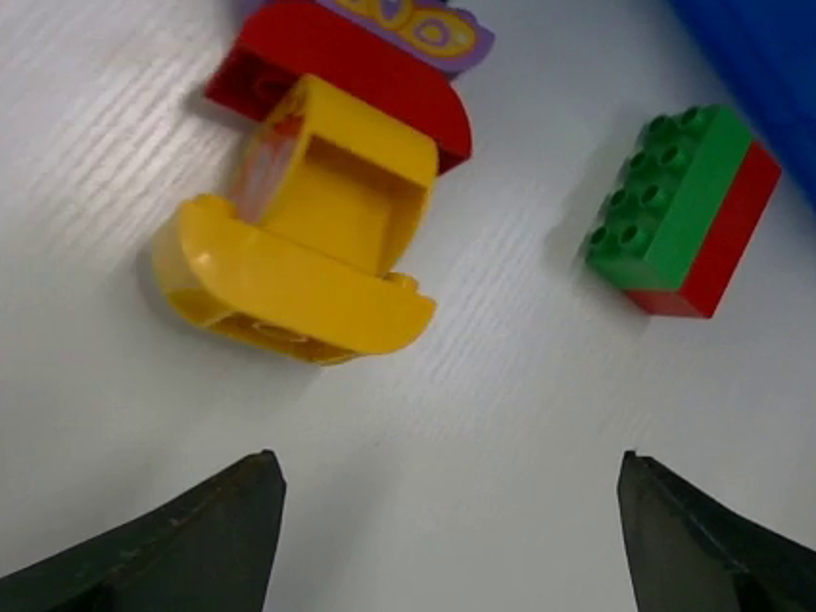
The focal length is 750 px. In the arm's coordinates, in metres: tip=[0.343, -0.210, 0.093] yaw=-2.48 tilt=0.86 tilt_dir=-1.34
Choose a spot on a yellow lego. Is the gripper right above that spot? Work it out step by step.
Yellow lego: at (279, 265)
Where the gripper would land: (329, 412)
Gap right in the picture ≈ -0.024 m
Gap up in the picture ≈ 0.042 m
Picture right, in the arm's axes = (cos(yaw), sin(yaw)) = (cos(-2.48), sin(-2.48)) = (-0.789, -0.614)
Picture up, in the arm's axes = (-sin(yaw), cos(yaw)) = (0.614, -0.789)
Move = gap right × picture right + gap up × picture up = -0.024 × (-0.789, -0.614) + 0.042 × (0.614, -0.789) = (0.045, -0.018) m
Goal = tip + move = (0.343, -0.210) + (0.045, -0.018) = (0.388, -0.228) m
Length of the move = √(0.045² + (-0.018)²) = 0.048 m
Lined up (within 0.02 m)? 0.048 ≥ 0.02, so no
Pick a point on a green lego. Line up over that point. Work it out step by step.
Green lego: at (659, 211)
Where the gripper would land: (329, 412)
Gap right in the picture ≈ 0.108 m
Gap up in the picture ≈ 0.063 m
Picture right, in the arm's axes = (cos(yaw), sin(yaw)) = (cos(-2.48), sin(-2.48)) = (-0.789, -0.614)
Picture up, in the arm's axes = (-sin(yaw), cos(yaw)) = (0.614, -0.789)
Move = gap right × picture right + gap up × picture up = 0.108 × (-0.789, -0.614) + 0.063 × (0.614, -0.789) = (-0.047, -0.116) m
Goal = tip + move = (0.343, -0.210) + (-0.047, -0.116) = (0.296, -0.326) m
Length of the move = √((-0.047)² + (-0.116)²) = 0.125 m
Lined up to begin with (within 0.02 m)? 0.125 ≥ 0.02, so no
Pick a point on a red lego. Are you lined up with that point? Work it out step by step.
Red lego: at (707, 282)
Where the gripper would land: (329, 412)
Gap right in the picture ≈ 0.127 m
Gap up in the picture ≈ 0.039 m
Picture right, in the arm's axes = (cos(yaw), sin(yaw)) = (cos(-2.48), sin(-2.48)) = (-0.789, -0.614)
Picture up, in the arm's axes = (-sin(yaw), cos(yaw)) = (0.614, -0.789)
Move = gap right × picture right + gap up × picture up = 0.127 × (-0.789, -0.614) + 0.039 × (0.614, -0.789) = (-0.076, -0.109) m
Goal = tip + move = (0.343, -0.210) + (-0.076, -0.109) = (0.267, -0.319) m
Length of the move = √((-0.076)² + (-0.109)²) = 0.133 m
Lined up (within 0.02 m)? 0.133 ≥ 0.02, so no
